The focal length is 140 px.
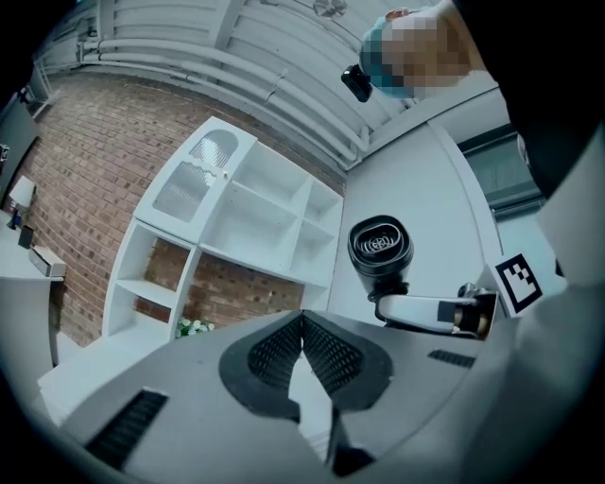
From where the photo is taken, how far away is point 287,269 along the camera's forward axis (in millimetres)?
684

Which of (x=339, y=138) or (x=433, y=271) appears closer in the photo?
(x=433, y=271)

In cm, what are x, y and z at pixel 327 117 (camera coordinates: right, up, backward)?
(21.9, 102.8, -96.6)

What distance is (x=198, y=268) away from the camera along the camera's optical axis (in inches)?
28.18

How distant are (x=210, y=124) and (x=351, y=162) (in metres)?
1.31

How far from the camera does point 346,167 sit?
1.43 metres

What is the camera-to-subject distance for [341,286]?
45.44 inches

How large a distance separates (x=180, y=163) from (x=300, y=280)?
0.80m

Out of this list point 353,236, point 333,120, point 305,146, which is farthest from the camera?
point 305,146

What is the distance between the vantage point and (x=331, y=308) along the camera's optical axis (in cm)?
114.2

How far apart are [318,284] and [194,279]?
2.317 ft

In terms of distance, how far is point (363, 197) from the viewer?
4.400 ft

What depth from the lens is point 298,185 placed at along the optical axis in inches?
38.89

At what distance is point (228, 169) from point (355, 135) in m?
1.14

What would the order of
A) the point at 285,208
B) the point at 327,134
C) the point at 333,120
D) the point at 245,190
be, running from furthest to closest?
1. the point at 327,134
2. the point at 333,120
3. the point at 285,208
4. the point at 245,190

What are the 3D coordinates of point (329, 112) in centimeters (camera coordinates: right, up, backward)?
(23.2, 105.4, -93.4)

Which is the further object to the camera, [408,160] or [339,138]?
[339,138]

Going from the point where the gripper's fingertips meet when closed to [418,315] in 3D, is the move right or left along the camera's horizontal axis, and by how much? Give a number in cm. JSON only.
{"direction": "right", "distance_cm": 9.6}

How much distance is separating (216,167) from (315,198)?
718mm

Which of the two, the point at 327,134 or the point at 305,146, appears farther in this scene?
the point at 305,146

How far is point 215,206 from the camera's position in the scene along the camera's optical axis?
54.4 cm

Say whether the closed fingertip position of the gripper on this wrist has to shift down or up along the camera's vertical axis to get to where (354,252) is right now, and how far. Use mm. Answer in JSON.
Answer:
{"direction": "up", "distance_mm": 41}

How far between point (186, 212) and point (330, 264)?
785mm

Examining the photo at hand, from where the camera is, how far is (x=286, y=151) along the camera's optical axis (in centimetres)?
123.0

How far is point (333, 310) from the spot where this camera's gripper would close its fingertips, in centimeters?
117.1

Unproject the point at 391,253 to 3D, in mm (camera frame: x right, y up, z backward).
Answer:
(85, -13, -121)

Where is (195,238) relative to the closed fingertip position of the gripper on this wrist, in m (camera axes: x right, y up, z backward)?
(-0.415, 0.060, -0.365)
